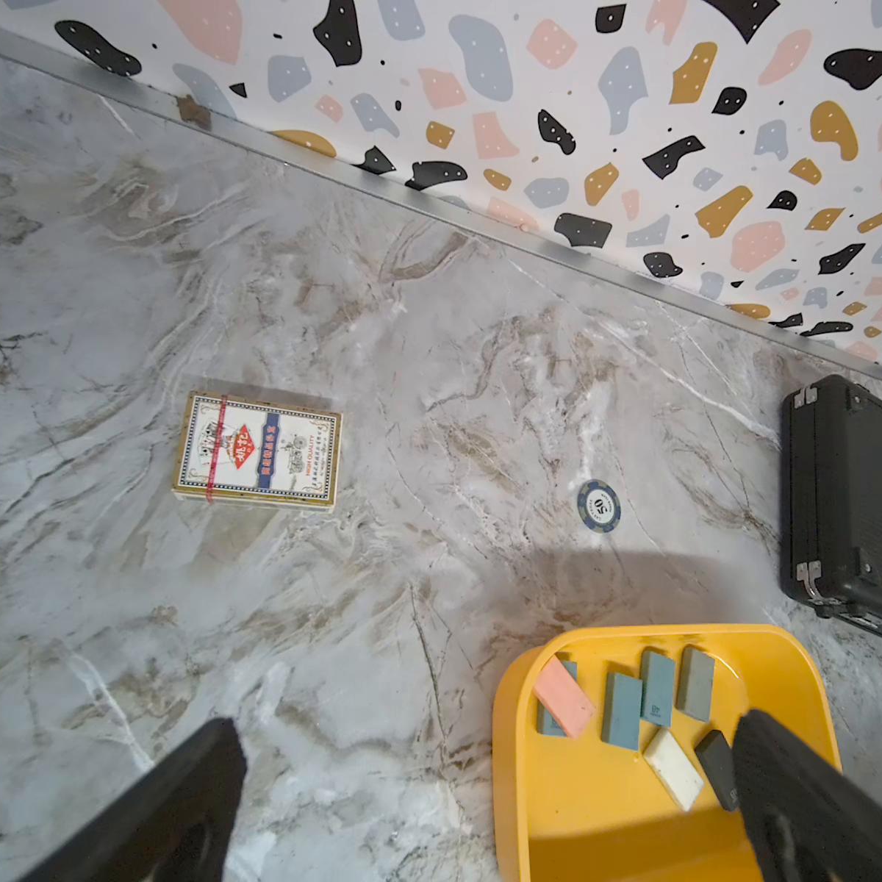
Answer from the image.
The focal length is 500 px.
- How far forward until the jaws are level with the round chip @ column 601, row 512?
- about 27.5 centimeters
- From the jaws, how far left or right is the round chip @ column 601, row 512?
- right by 9.1 centimeters
